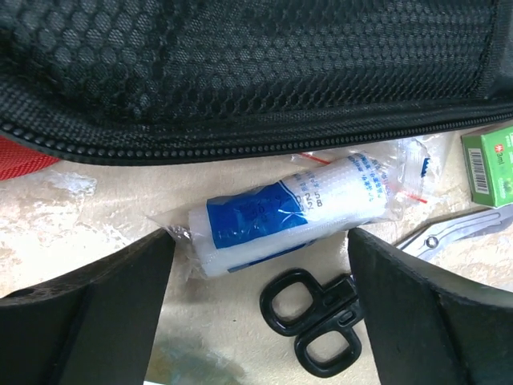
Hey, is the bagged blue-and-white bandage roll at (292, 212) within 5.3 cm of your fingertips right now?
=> Yep
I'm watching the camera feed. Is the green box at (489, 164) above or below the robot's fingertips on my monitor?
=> Above
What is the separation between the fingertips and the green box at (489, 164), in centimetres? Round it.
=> Around 11 cm
